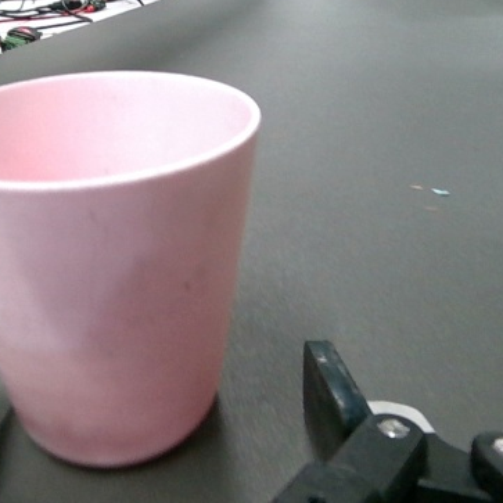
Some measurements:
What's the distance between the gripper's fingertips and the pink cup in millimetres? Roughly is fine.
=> approx. 85mm
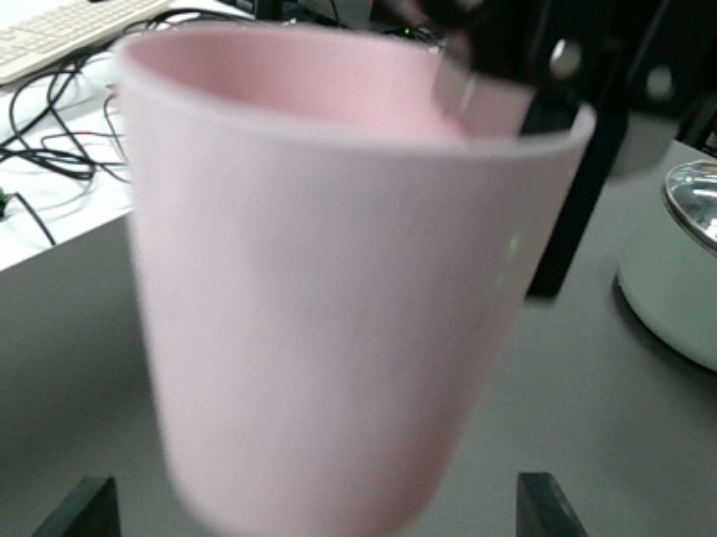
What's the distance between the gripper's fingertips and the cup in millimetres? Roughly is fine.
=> approx. 71mm
